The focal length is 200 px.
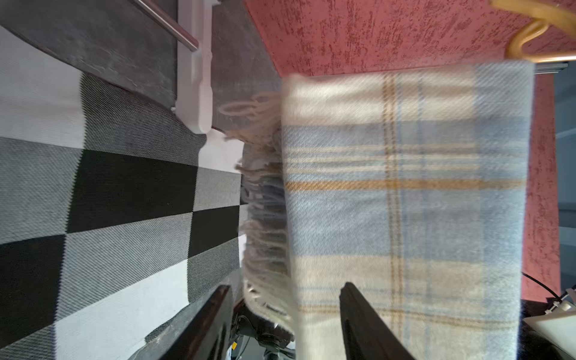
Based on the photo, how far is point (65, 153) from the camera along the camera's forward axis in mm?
175

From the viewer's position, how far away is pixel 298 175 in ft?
0.482

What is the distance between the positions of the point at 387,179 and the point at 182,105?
0.978 feet

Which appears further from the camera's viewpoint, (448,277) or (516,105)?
(448,277)

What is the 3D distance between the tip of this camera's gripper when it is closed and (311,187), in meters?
0.071

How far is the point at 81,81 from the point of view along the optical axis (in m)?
0.192

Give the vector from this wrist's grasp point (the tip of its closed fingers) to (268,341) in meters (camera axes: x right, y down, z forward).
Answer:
(-0.039, 0.297, 0.363)

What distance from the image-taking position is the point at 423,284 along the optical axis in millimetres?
150

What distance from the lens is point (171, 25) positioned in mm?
255

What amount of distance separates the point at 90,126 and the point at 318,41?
25.97 inches

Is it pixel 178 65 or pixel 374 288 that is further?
pixel 178 65

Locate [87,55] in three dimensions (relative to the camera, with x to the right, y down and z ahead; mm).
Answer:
(-198, -115, 201)

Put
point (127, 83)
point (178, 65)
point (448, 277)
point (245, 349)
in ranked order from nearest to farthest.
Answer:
point (448, 277) → point (127, 83) → point (178, 65) → point (245, 349)

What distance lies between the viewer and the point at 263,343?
45.7 cm

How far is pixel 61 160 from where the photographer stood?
17.4 cm

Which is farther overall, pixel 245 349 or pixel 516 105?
pixel 245 349

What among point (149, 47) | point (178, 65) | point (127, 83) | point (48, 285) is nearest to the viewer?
point (48, 285)

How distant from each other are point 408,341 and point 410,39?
2.471 feet

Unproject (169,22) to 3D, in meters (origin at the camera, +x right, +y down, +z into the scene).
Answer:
(-0.145, -0.182, 0.251)

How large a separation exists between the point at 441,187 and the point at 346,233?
0.069m

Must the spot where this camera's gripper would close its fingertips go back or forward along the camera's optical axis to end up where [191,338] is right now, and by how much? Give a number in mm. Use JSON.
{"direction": "back", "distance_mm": 31}

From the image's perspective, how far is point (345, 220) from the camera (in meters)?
0.149

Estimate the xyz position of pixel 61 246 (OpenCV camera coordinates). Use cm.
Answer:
(-20.1, 5.8, 18.1)

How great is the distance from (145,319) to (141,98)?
267 millimetres

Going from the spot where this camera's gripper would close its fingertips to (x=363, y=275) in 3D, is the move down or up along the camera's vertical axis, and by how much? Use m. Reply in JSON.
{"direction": "down", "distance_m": 0.020}

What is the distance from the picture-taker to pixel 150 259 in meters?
0.271

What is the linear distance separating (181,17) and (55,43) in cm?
17.2
